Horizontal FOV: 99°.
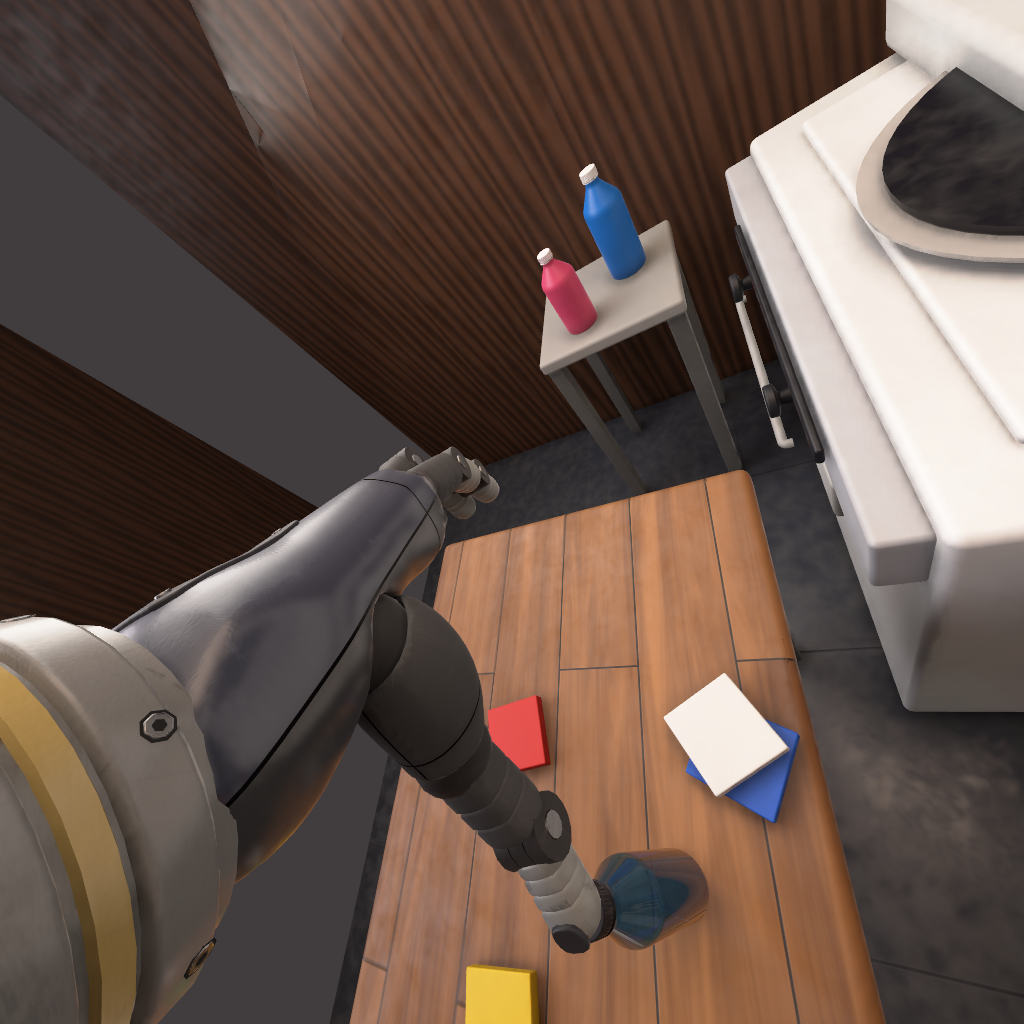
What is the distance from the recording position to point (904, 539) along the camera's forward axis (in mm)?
453

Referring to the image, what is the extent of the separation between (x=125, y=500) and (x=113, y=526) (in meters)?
0.149

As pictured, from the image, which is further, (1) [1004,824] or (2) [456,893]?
(1) [1004,824]

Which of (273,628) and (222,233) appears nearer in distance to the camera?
(273,628)

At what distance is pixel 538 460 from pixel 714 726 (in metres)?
1.773

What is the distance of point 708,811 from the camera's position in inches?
18.28

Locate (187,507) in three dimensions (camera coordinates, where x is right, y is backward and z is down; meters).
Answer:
(-1.876, -2.514, -0.026)

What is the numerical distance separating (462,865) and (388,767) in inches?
54.06

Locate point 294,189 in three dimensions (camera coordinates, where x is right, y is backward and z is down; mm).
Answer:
(-669, -1338, -993)

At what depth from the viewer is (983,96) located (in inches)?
23.09

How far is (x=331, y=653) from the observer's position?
0.252 ft

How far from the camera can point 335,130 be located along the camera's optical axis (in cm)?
120.4

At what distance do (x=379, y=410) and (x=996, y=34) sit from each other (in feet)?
6.612

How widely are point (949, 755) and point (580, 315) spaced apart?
1304 mm

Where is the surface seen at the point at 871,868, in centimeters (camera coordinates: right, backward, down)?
(75.8, -91.6, 75.1)

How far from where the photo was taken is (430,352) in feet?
5.912

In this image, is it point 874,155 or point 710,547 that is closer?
point 710,547

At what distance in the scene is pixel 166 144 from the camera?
1.271 metres

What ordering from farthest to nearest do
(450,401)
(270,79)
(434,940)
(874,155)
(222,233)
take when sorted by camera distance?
(450,401)
(222,233)
(270,79)
(874,155)
(434,940)

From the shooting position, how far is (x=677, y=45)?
100.7 centimetres

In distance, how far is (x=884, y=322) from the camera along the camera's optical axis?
561mm

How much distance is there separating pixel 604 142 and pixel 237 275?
4.374ft

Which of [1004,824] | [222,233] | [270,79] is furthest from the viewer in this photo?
[222,233]
